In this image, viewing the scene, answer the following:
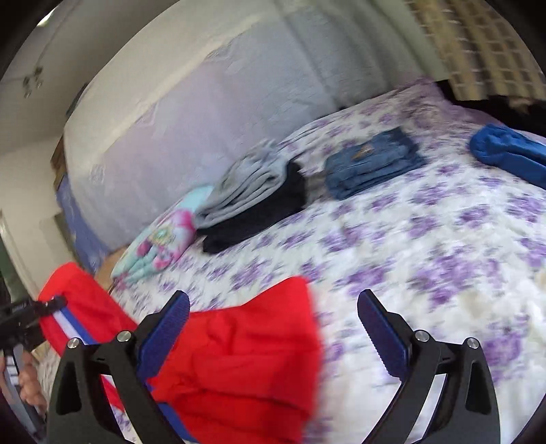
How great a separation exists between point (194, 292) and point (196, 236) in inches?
13.17

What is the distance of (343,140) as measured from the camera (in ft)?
1.889

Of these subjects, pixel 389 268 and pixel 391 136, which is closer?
pixel 389 268

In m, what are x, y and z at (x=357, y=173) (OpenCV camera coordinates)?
(0.164, -0.117, 0.383)

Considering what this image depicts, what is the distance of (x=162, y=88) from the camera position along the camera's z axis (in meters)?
0.681

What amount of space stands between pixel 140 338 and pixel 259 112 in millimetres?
798

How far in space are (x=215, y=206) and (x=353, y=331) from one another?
40.2cm

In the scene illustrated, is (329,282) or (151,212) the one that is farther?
(151,212)

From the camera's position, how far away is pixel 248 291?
0.289m

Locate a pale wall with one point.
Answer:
(31, 191)

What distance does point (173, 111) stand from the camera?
2.382 ft

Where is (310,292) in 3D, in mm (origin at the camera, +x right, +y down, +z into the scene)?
(40, 65, 222)

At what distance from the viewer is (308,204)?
465mm

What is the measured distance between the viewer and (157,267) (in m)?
0.544

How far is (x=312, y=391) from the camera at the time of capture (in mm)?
117

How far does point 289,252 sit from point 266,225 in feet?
0.512

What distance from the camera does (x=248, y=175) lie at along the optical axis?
443 millimetres

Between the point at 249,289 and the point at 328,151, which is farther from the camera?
the point at 328,151
